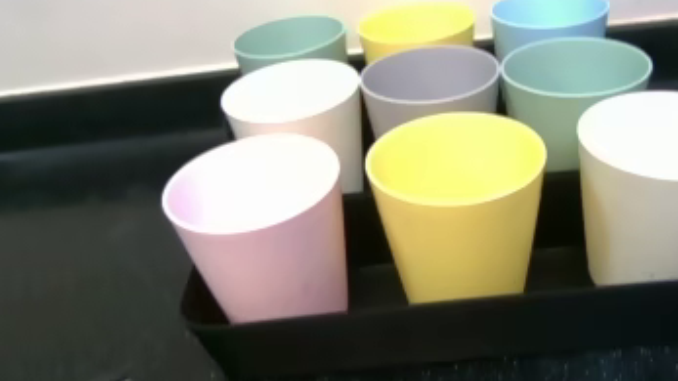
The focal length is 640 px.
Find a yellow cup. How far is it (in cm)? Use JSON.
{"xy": [454, 163], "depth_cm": 29.9}
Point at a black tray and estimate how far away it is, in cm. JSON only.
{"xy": [571, 315], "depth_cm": 26.9}
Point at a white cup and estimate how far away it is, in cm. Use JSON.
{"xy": [671, 143], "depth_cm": 28.4}
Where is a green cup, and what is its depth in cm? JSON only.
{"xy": [563, 73], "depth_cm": 37.2}
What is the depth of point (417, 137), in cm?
29.1
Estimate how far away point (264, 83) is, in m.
0.373
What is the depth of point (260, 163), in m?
0.289
